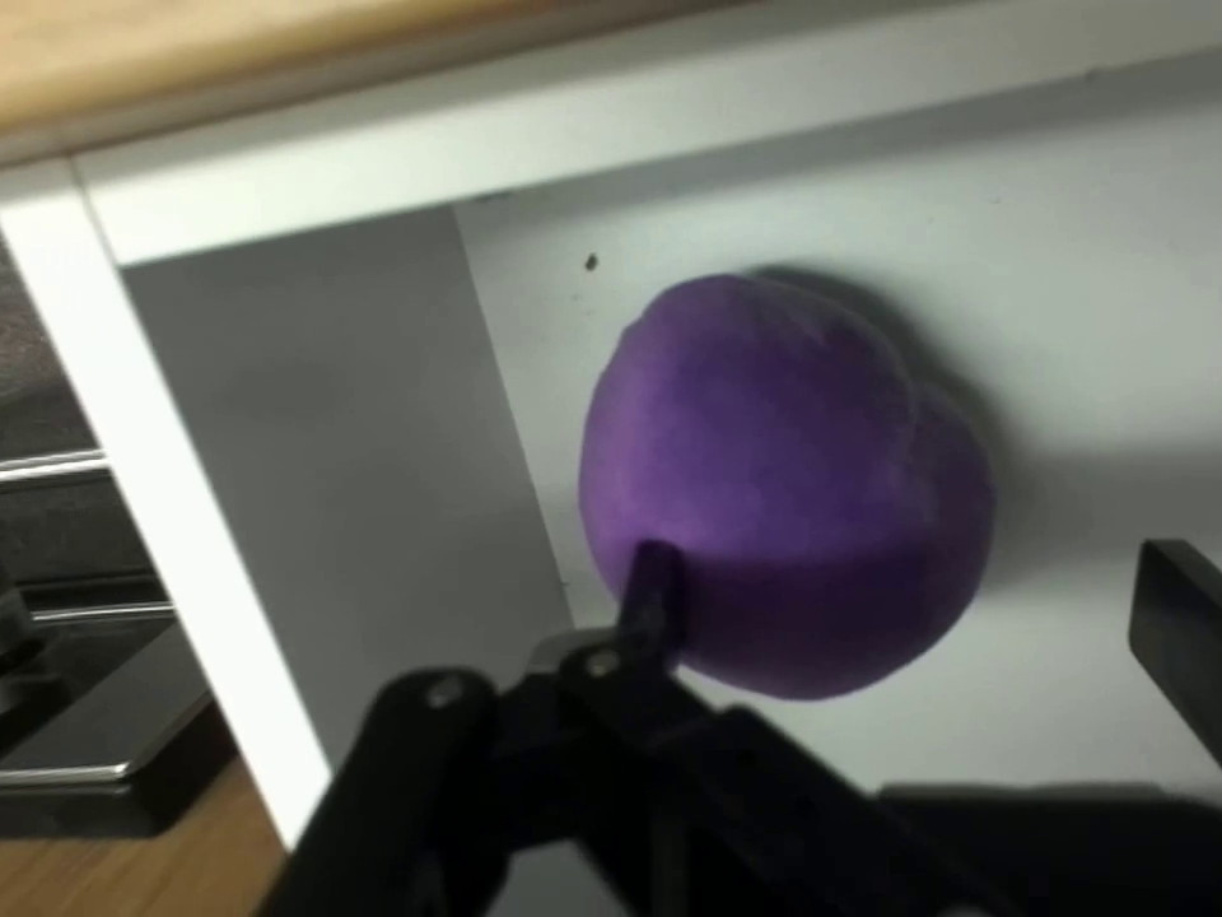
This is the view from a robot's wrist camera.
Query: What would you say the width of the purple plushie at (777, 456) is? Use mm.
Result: Close to 53 millimetres.
